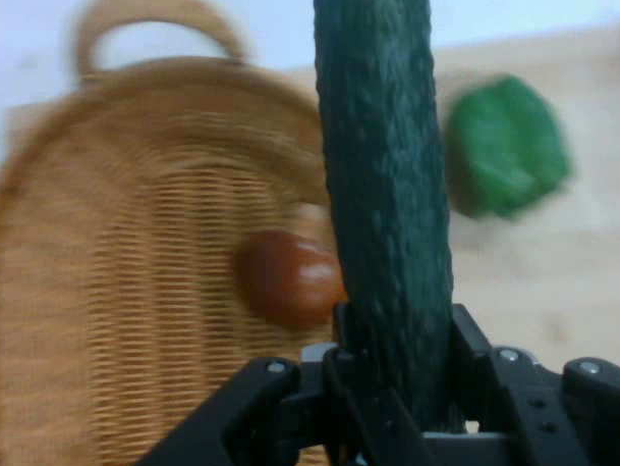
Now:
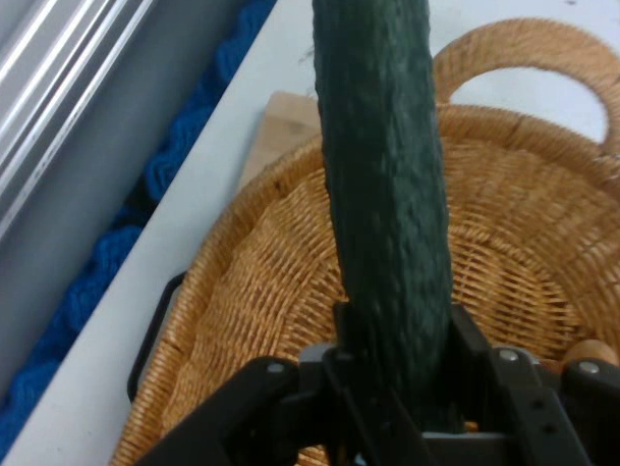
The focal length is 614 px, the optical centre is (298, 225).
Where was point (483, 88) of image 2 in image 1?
[173, 40]
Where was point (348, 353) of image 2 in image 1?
on the gripper
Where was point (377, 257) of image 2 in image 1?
moved
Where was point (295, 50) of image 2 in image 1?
[11, 68]
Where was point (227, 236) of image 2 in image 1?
out of view
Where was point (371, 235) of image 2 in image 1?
moved
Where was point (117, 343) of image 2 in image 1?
out of view
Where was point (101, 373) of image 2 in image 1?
out of view
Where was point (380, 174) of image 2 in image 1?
moved
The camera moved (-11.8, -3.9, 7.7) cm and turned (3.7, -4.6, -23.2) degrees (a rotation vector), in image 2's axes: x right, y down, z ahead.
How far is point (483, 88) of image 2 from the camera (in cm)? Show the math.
Same point in image 1: (173, 40)
Lens distortion: small
Corrected for the turn = (173, 40) rotated by (-3.7, 4.6, 23.2) degrees = (297, 59)
Parallax in x = 297 - 483 = -186 px
Pixels from centre = 297 - 298 = -1 px
Depth = (focal length × move right - pixels from centre × move ahead) / parallax = (614 × (-11.8) - (-1) × 7.7) / (-186) = (-7245.2 - (-7.7)) / (-186) = -7237.5 / (-186) = 38.9 cm
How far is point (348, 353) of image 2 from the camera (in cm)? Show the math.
Same point in image 1: it moves with the camera, so can't triangulate
Estimated depth ≈ 13.8 cm
